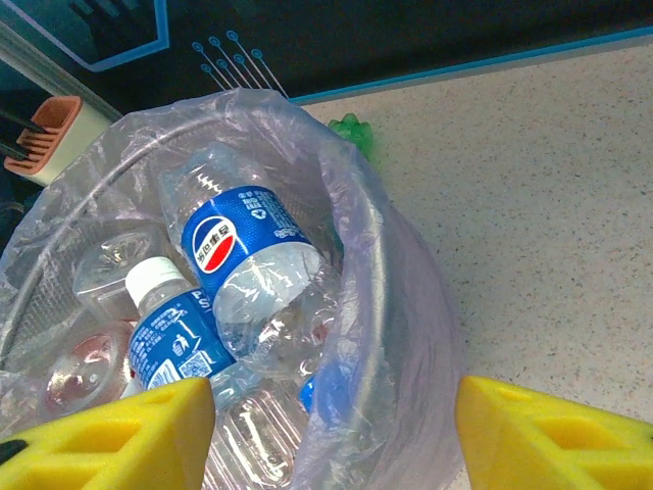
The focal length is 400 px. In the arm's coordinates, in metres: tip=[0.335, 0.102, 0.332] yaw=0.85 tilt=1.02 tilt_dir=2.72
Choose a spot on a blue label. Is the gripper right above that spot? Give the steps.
Blue label: pixel (246, 219)
Going straight down, the gripper lands at: (392, 415)
Error right in the picture: about -0.058 m
Error up in the picture: about 0.085 m
Picture right, in the arm's axes = (cos(yaw), sin(yaw)) = (cos(0.85), sin(0.85)) = (0.660, 0.751)
Picture up, in the arm's axes = (-sin(yaw), cos(yaw)) = (-0.751, 0.660)
Move = error right * picture right + error up * picture up = -0.058 * (0.660, 0.751) + 0.085 * (-0.751, 0.660) = (-0.102, 0.013) m
Goal = tip + move = (0.335, 0.102) + (-0.102, 0.013) = (0.233, 0.115) m
Length of the move = sqrt((-0.102)^2 + 0.013^2) = 0.103 m
Lined up (within 0.02 m)? 0.103 >= 0.02, so no
